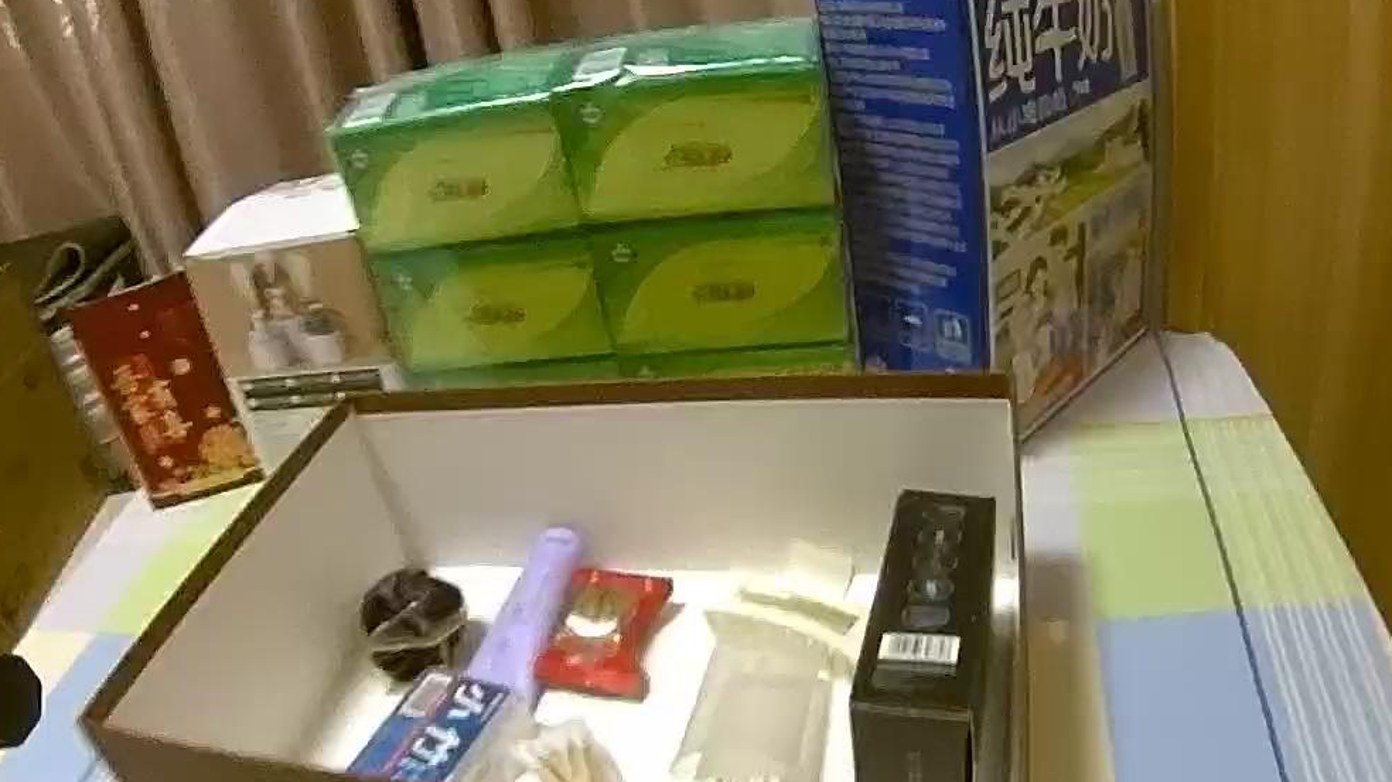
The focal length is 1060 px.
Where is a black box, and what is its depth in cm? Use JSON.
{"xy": [917, 687], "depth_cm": 35.6}
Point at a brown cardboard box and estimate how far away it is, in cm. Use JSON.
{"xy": [698, 477], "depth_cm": 51.0}
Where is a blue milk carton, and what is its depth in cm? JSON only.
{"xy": [988, 68], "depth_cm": 45.1}
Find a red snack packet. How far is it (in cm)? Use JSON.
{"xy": [610, 618], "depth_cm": 50.0}
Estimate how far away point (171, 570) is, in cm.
64.2
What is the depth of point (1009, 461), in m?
0.420
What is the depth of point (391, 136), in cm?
52.0
